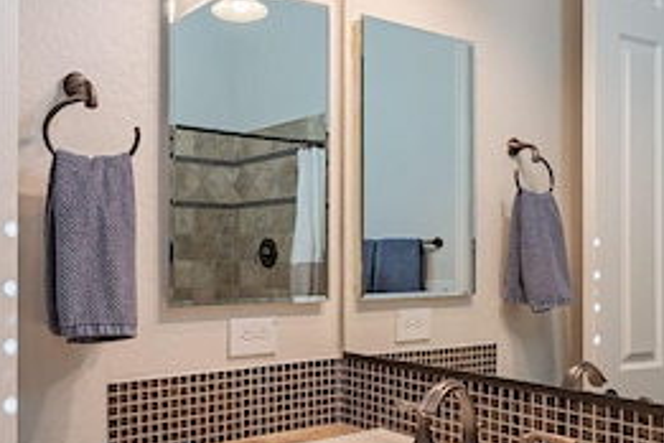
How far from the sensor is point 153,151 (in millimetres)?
1400

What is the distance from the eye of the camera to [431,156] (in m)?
1.61

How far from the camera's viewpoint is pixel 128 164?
1.26 metres

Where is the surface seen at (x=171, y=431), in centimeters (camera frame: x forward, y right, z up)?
(140, -33, -43)

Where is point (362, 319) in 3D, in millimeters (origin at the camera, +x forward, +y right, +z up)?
(1678, 59, -231)

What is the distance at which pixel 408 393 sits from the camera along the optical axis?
5.04 ft

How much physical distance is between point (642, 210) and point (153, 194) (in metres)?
0.87

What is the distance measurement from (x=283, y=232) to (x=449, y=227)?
36 centimetres

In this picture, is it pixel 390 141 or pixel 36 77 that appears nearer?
pixel 36 77

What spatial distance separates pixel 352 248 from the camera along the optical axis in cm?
171

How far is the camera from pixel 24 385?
3.95ft

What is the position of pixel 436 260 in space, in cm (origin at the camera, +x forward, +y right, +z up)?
(160, 21, -9)

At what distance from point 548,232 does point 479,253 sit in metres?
0.17

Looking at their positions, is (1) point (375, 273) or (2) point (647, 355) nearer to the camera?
(2) point (647, 355)

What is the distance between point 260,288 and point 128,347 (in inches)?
12.9

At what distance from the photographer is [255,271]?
154cm

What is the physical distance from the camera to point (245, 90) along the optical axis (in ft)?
5.03

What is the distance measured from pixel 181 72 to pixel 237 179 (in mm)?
253

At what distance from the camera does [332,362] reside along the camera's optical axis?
1689 mm

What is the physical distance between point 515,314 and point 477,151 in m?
0.35

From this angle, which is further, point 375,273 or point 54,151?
point 375,273
